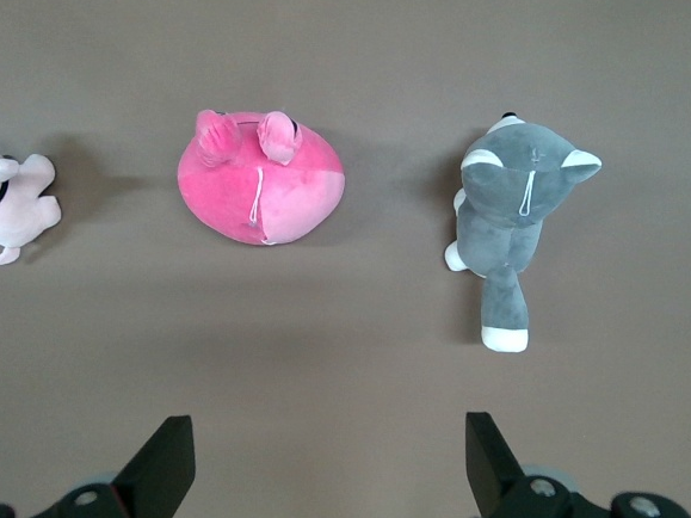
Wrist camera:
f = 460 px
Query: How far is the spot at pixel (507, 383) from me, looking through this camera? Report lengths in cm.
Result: 63.9 cm
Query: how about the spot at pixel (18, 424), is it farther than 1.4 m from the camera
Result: No
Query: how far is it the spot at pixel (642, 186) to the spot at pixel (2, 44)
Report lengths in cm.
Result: 86.8 cm
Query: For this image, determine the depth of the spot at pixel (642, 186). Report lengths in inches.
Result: 23.7 in
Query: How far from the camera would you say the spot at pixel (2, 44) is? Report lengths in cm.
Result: 61.4 cm
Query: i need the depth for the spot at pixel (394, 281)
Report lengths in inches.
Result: 24.8 in
